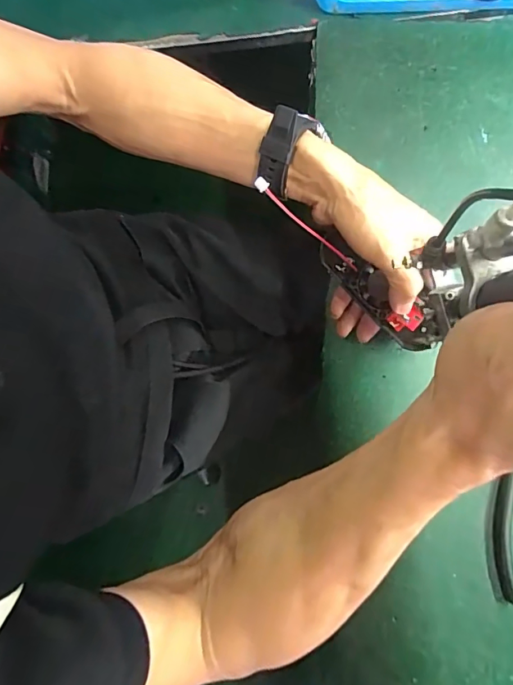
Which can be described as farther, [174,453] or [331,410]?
[174,453]

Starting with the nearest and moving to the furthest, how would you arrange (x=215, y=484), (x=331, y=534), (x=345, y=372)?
(x=331, y=534), (x=345, y=372), (x=215, y=484)

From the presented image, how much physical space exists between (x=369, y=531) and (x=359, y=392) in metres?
0.166

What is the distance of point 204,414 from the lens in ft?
1.549

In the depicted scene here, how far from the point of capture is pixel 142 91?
0.336 meters

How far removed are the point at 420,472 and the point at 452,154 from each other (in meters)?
0.319

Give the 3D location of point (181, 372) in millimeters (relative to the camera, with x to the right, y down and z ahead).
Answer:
(-76, 24, 493)

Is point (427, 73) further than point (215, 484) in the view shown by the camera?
No

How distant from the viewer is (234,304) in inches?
19.28

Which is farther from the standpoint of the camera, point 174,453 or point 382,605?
point 174,453

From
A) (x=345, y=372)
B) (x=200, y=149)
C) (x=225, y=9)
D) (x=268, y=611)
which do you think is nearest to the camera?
(x=268, y=611)

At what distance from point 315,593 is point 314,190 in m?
0.254

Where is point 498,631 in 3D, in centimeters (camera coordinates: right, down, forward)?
(17.4, 19.7, 36.1)

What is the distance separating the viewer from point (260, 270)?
0.483 metres

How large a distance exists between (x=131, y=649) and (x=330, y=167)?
305mm

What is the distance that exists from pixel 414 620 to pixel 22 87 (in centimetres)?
50.0

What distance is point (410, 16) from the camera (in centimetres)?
41.3

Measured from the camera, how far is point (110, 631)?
261 millimetres

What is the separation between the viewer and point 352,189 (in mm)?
310

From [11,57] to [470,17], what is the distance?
444 mm

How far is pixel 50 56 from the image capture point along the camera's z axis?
33.8cm

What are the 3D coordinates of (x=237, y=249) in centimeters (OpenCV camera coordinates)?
(-2.0, -10.7, 49.2)

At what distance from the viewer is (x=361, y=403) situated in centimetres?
38.7
